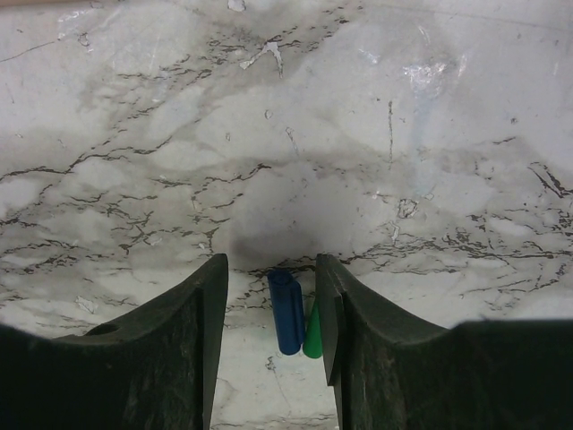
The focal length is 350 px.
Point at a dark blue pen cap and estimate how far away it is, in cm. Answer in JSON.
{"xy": [285, 288], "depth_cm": 15.4}
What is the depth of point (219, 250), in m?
0.161
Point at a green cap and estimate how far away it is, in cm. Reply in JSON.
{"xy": [313, 342], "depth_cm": 16.4}
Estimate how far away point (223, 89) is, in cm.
13.5
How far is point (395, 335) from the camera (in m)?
0.064
